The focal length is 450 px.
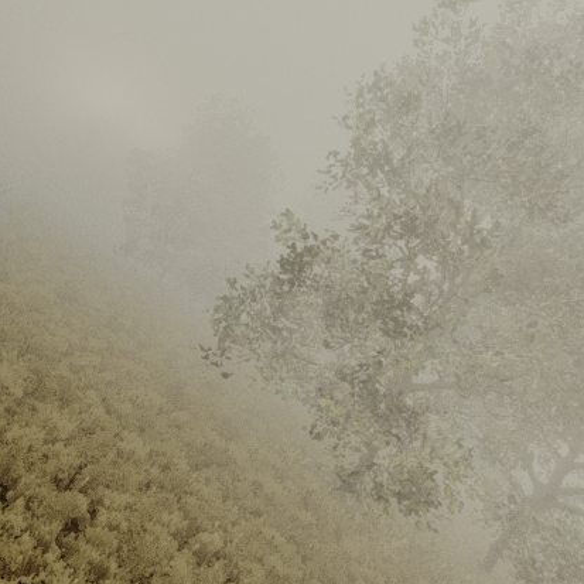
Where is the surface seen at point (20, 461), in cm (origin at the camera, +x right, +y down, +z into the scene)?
(-402, 252, 618)

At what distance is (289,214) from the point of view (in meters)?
10.9

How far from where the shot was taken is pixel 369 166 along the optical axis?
10990 millimetres

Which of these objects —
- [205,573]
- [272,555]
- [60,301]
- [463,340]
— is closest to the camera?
[205,573]

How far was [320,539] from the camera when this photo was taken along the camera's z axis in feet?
34.2

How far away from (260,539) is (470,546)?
1543 cm

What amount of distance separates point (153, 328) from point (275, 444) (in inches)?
345

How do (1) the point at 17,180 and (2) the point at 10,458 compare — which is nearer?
(2) the point at 10,458

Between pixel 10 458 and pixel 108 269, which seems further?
pixel 108 269

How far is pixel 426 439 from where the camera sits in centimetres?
1050

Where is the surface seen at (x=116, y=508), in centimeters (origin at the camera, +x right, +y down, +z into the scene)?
(-275, 339, 664)

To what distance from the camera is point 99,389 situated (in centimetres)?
1086

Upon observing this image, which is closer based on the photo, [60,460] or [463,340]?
[60,460]

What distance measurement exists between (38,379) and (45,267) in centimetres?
1121

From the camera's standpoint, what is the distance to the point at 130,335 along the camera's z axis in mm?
18080

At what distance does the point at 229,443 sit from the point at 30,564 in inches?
320

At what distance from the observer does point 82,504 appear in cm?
583

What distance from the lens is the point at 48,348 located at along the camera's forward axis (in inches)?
417

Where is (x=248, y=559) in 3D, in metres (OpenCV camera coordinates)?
(-0.76, 4.54, 7.38)

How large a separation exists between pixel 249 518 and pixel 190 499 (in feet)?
6.33

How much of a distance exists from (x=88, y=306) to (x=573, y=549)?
1766cm

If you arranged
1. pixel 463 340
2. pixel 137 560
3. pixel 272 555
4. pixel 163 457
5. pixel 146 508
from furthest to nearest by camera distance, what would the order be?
pixel 463 340, pixel 163 457, pixel 272 555, pixel 146 508, pixel 137 560
